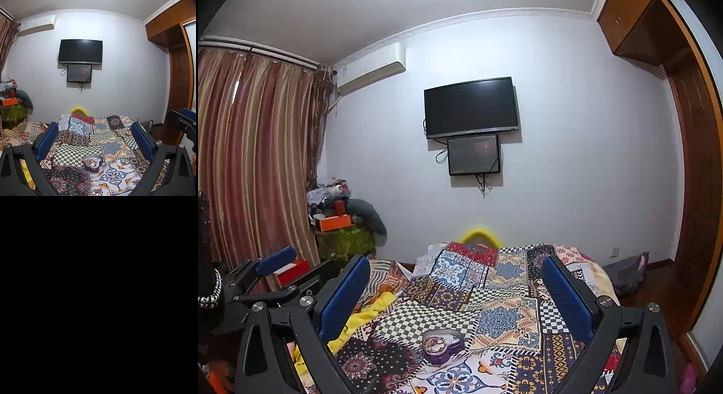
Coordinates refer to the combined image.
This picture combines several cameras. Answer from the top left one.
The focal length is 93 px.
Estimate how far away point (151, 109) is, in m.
1.78
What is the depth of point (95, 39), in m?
1.43
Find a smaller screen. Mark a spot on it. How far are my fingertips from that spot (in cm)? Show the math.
Where the fingertips would meet: pixel (94, 121), depth ≈ 13.1 cm
Smaller screen: pixel (79, 73), depth ≈ 143.1 cm
Forward = object depth − fingertip depth = 143.1 − 13.1 = 130.0 cm
Right of the fingertips ≈ -24.7 cm
Down from the fingertips ≈ -41.4 cm
Distance = √(forward² + right² + down²) = √(130.0² + (-24.7)² + (-41.4)²) = 138.7 cm
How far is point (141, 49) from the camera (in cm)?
154.9
